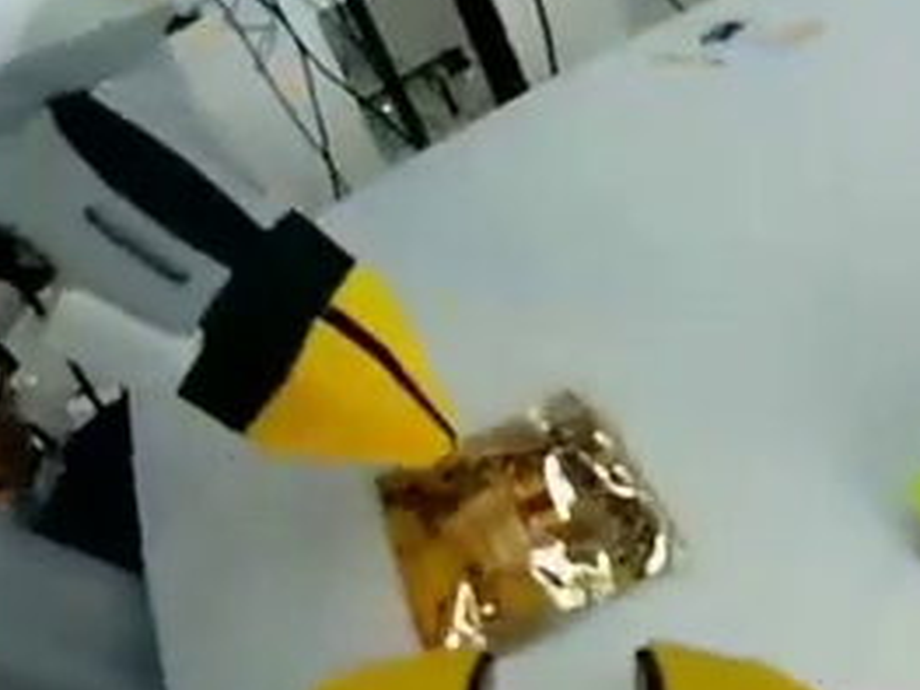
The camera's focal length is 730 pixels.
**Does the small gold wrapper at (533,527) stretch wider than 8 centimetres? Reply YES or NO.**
NO

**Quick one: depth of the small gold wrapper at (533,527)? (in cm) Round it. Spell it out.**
Seventeen centimetres

